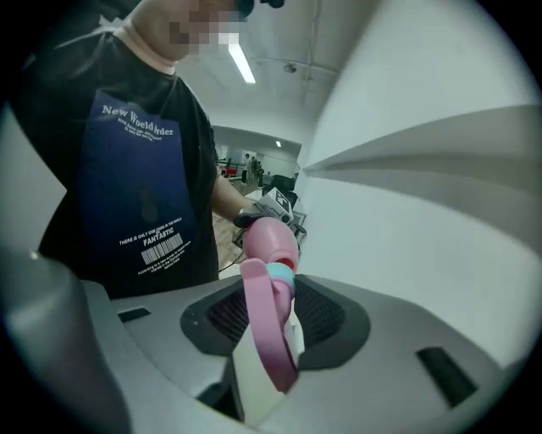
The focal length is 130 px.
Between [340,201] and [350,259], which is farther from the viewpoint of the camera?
[340,201]

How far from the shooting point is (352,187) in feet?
2.61

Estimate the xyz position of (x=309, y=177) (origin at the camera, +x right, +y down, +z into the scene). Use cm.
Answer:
(82.2, -78.2, 269.9)

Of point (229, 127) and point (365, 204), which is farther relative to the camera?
point (229, 127)

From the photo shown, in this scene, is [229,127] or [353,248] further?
[229,127]

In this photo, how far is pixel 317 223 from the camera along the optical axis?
1.34m

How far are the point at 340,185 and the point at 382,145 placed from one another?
66.0 cm

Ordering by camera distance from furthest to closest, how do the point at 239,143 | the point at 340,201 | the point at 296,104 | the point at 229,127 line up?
the point at 239,143
the point at 229,127
the point at 296,104
the point at 340,201

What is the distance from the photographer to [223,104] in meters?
3.07

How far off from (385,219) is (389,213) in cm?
3.1

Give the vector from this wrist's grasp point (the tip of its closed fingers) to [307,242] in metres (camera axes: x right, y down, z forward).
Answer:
(0.423, 0.299, 1.335)

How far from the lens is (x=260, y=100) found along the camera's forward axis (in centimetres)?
288.7

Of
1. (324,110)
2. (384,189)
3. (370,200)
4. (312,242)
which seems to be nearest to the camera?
(384,189)

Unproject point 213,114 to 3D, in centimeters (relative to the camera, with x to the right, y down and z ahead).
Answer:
(-184.5, -311.9, 320.8)

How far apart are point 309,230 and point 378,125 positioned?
4.292ft

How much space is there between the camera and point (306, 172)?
3.08 meters

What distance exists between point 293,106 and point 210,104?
2658mm

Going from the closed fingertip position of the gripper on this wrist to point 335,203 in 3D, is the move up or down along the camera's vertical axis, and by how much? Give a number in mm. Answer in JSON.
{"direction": "up", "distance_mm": 130}

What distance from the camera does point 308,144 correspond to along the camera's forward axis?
9.975ft

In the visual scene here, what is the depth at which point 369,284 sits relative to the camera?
40.2 cm

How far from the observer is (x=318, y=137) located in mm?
1855

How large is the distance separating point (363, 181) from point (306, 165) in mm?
2153

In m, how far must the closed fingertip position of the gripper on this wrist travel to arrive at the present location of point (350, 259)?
0.68

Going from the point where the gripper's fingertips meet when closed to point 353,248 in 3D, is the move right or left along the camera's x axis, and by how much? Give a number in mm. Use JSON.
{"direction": "right", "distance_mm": 442}

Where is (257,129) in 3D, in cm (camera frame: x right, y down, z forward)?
(-40.2, -232.0, 315.0)

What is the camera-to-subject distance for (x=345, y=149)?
2.160ft

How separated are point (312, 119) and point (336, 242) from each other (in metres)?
3.43
